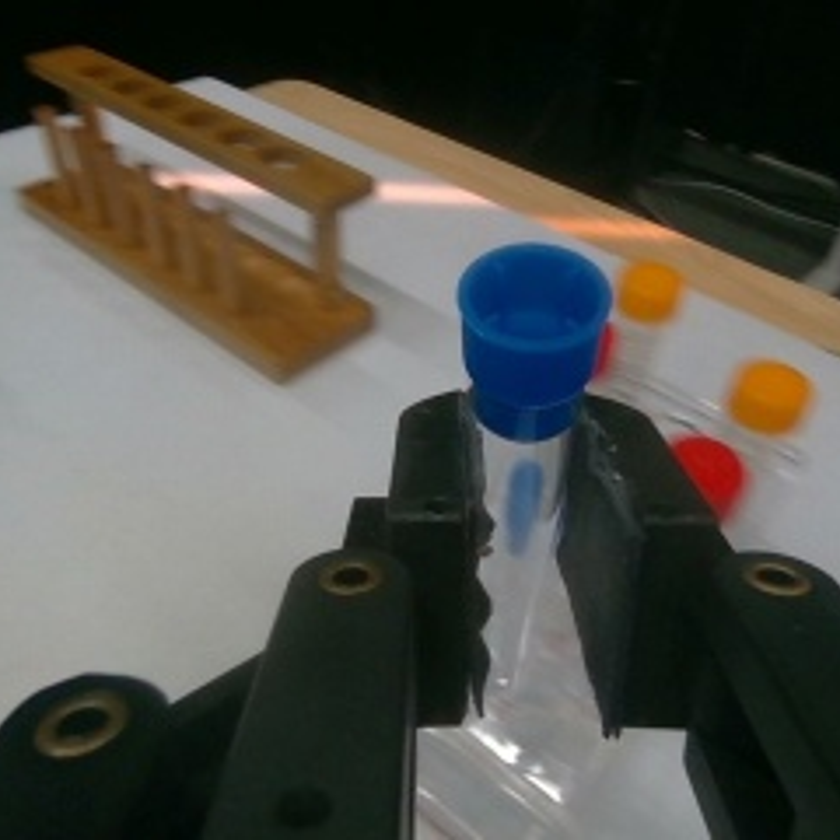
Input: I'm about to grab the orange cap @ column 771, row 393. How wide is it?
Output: 0.8 in.
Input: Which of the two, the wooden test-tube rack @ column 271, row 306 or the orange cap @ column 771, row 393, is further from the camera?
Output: The wooden test-tube rack.
